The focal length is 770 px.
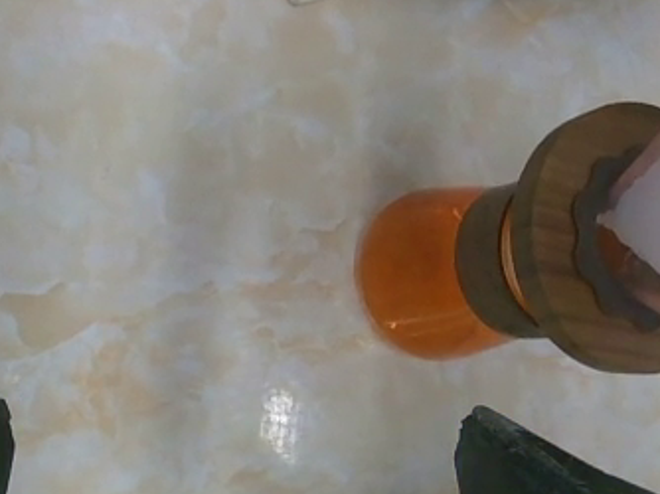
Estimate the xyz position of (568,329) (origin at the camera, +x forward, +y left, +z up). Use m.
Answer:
(0.280, -0.082, -0.029)

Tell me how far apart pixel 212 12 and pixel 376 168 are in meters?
0.12

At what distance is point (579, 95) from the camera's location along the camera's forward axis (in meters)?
0.48

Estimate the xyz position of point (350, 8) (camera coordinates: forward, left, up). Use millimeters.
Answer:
(426, -9, 125)

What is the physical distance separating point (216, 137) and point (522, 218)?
0.539 feet

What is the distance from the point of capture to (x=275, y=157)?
39.6 cm

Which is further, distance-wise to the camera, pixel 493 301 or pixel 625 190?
pixel 493 301

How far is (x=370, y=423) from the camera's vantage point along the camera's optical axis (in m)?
0.40

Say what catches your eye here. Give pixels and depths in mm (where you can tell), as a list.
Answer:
- wooden collar [579, 238]: 285 mm
- orange glass carafe [431, 271]

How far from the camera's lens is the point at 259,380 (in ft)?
1.24

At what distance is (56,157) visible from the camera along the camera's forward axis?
0.35 metres

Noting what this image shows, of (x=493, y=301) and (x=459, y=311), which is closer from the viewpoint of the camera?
(x=493, y=301)

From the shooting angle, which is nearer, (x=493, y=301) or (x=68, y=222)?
(x=493, y=301)

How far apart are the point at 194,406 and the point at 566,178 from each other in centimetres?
19.1

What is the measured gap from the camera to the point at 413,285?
0.37m

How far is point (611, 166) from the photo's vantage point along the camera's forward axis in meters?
0.29

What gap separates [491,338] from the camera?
1.259 feet

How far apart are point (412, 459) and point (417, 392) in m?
0.04
